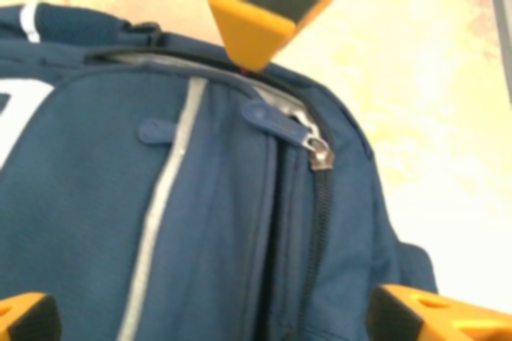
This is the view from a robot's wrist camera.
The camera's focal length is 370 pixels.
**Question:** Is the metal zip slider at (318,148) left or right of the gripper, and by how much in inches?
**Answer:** right by 1.8in

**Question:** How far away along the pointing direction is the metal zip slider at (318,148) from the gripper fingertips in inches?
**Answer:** 3.0in

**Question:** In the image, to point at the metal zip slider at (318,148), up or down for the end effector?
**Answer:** up

